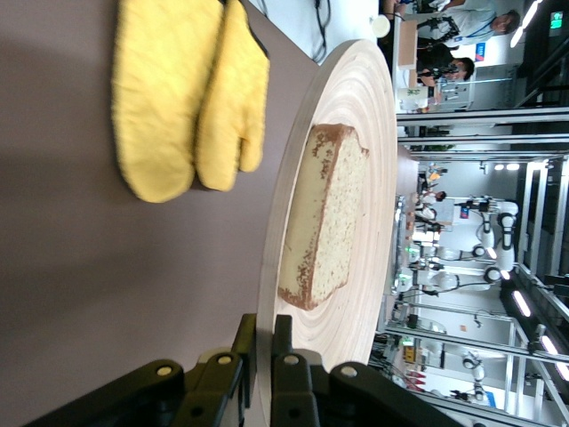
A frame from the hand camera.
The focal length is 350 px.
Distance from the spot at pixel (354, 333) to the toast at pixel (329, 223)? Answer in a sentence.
I get 16.0 cm.

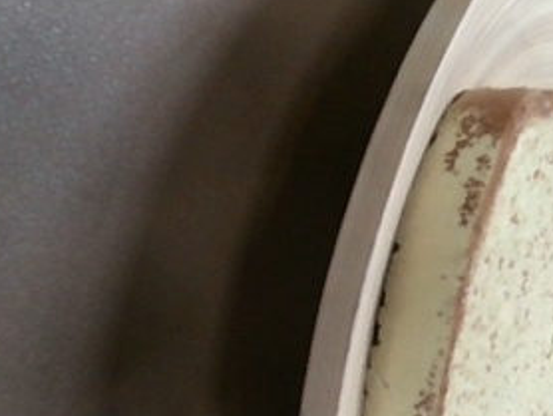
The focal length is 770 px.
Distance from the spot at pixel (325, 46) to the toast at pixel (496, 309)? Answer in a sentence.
I get 7.4 cm.

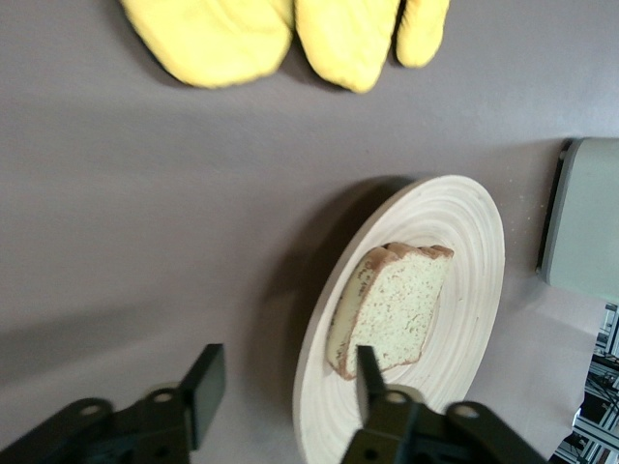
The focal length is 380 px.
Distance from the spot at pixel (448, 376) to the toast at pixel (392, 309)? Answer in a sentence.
I get 19.0 cm.

